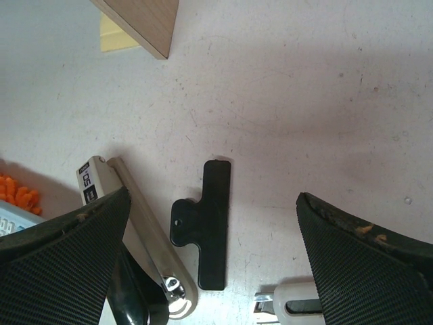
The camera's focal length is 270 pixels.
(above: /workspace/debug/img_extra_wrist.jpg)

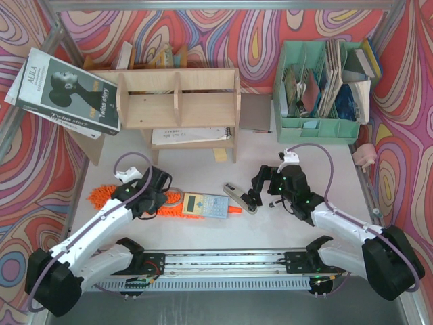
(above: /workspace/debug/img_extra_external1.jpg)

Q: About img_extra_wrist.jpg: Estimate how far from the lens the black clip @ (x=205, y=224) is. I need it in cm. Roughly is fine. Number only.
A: 21
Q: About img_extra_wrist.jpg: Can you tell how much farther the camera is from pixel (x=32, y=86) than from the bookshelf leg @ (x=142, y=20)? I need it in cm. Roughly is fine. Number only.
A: 10
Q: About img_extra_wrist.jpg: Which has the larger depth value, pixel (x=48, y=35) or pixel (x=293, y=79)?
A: pixel (x=48, y=35)
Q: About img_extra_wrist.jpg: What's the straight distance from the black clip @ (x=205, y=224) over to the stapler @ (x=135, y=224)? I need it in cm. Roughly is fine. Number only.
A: 6
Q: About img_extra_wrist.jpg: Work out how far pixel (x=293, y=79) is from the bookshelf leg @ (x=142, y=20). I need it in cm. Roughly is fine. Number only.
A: 13
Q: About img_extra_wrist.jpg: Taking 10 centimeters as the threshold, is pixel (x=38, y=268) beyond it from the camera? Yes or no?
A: no
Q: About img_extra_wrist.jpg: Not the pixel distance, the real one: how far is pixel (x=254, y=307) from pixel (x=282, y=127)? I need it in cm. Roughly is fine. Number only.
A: 14
